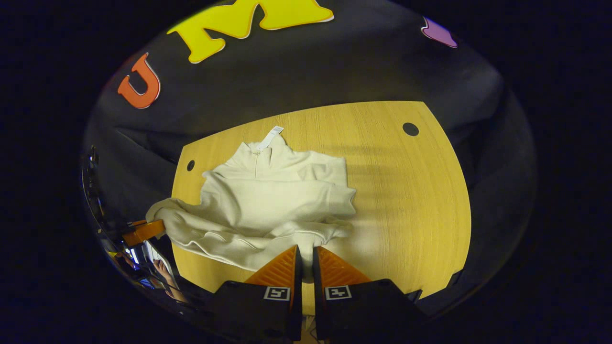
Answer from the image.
### Tell me the distance between the camera and the sweatshirt seen at (272, 205). Use meters.
~0.391 metres

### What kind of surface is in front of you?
A light wooden tabletop

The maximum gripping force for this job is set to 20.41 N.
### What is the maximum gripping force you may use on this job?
The maximum gripping force is 20.41 N.

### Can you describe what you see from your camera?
A cream-coloured garment lies crumpled on a light wooden table, with orange-tipped gripper fingers just in front of it. Behind the table is a dark backdrop with colourful letters, including a red-orange U and a yellow M.

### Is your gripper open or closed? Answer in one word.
Closed

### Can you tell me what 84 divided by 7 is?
84 divided by 7 is 12.

